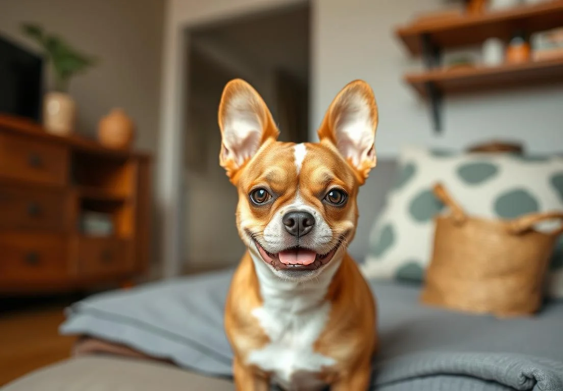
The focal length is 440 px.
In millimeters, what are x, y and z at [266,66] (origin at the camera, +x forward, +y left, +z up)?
(5066, 169, 1497)

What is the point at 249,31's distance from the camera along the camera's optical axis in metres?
4.28

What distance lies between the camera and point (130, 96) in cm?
324

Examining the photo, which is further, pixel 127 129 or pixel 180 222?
pixel 180 222

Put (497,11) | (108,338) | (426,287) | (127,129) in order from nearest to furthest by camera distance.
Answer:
(108,338)
(426,287)
(497,11)
(127,129)

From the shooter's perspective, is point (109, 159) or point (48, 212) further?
point (109, 159)

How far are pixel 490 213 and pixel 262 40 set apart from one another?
3776 mm

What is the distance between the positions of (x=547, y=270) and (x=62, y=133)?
2132 mm

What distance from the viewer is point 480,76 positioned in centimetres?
196

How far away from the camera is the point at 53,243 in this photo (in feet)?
6.78

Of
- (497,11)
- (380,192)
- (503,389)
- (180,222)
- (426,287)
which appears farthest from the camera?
(180,222)

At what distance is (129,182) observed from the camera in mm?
2627

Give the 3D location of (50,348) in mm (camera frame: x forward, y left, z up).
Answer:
(1389, 735, -490)

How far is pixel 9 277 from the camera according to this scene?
1849 mm

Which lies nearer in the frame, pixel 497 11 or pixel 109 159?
pixel 497 11

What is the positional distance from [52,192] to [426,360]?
6.49 ft

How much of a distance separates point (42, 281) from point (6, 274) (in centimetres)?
18

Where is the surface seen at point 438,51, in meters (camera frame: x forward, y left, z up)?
(2.28, -0.82, 0.75)

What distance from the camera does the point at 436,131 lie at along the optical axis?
2.32m

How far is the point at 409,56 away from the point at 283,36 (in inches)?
88.2

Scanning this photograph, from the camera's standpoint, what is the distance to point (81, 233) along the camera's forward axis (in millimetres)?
2254

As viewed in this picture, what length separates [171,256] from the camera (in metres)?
3.45

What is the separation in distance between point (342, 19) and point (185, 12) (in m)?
1.46
